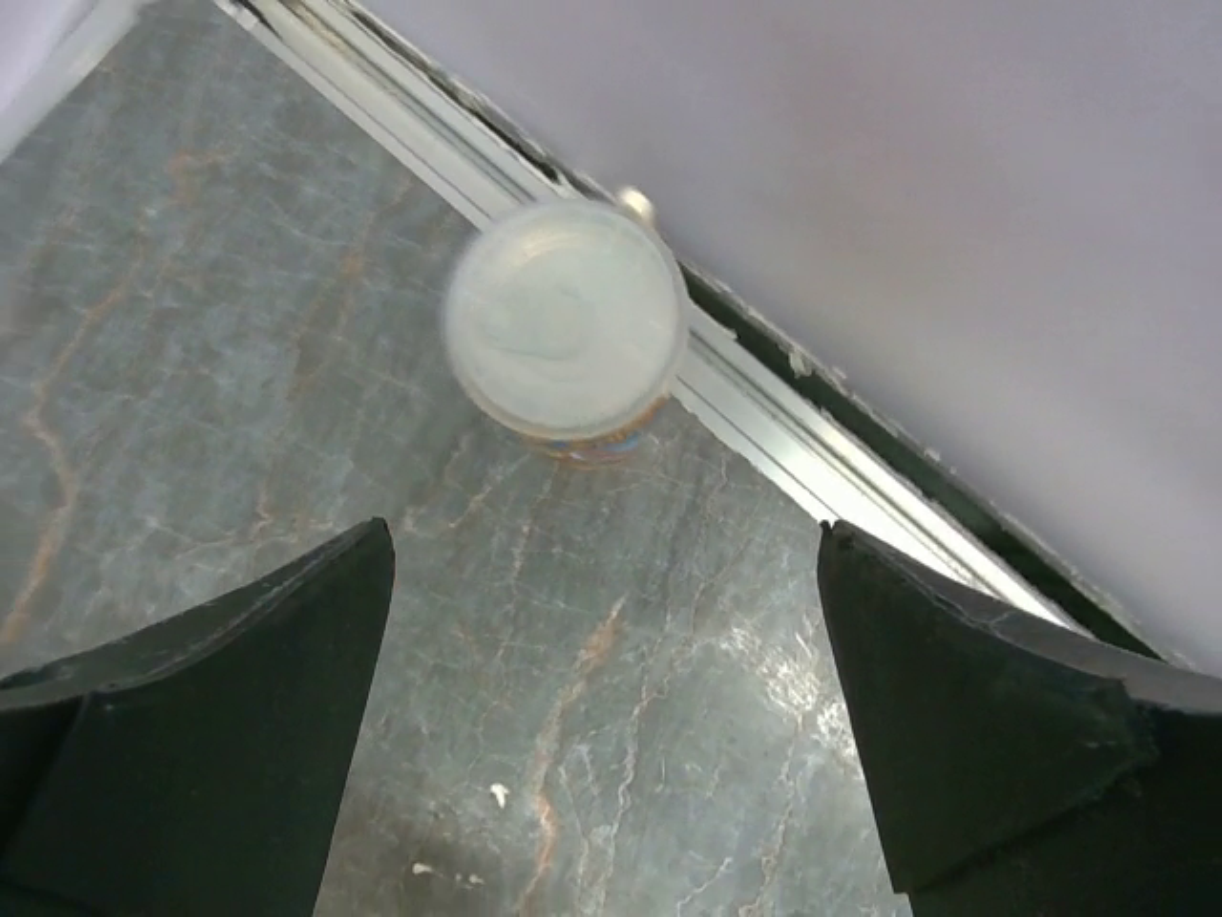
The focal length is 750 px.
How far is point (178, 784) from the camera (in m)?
0.075
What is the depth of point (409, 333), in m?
0.347
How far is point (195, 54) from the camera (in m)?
0.362
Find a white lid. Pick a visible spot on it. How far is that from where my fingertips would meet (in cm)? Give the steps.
Where the fingertips would meet: pixel (601, 545), depth ≈ 14.9 cm
White lid: pixel (566, 304), depth ≈ 20.0 cm
Ahead = object depth - fingertip depth = 20.0 - 14.9 = 5.1 cm
Right of the fingertips ≈ -1.0 cm
Down from the fingertips ≈ -5.9 cm
Straight-line distance = √(ahead² + right² + down²) = √(5.1² + (-1.0)² + (-5.9)²) = 7.9 cm
